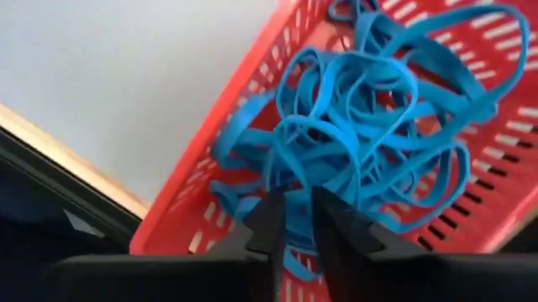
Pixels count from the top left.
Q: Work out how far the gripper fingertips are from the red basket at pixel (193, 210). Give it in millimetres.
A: 52 mm in a straight line.
